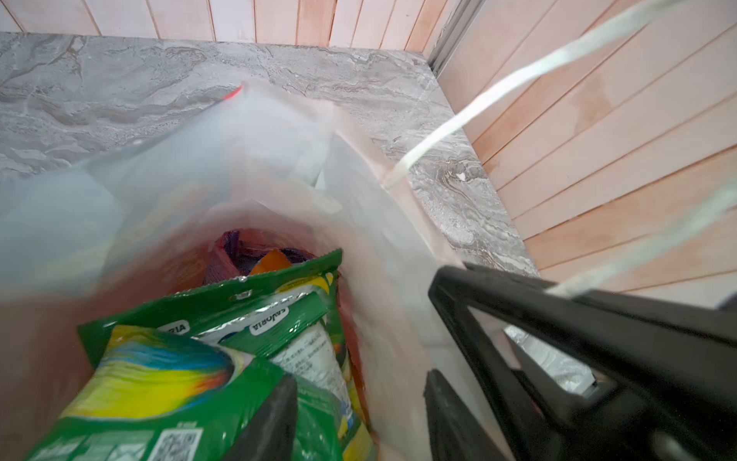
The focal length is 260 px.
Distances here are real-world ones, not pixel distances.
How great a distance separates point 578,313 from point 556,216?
1.793 feet

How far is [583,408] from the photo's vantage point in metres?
0.08

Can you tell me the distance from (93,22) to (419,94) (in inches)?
20.86

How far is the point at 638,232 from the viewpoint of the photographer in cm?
42.9

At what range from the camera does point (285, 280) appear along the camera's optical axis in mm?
165

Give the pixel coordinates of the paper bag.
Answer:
[383,223]

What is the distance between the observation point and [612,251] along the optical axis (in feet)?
1.51

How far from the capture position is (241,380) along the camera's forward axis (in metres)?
0.11

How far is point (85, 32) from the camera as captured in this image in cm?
35.5

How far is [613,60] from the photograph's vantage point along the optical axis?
0.41 m

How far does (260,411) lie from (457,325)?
2.84 inches

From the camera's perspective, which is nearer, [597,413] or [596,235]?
[597,413]

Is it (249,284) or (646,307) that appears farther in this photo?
(249,284)

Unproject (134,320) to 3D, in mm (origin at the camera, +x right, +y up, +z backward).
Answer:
(-119, -42, -126)

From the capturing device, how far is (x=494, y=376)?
0.09m

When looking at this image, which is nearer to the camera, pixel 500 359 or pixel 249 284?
pixel 500 359

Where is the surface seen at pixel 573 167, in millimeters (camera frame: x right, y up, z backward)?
(369, 106, -484)

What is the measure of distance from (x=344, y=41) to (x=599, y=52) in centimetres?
43.3
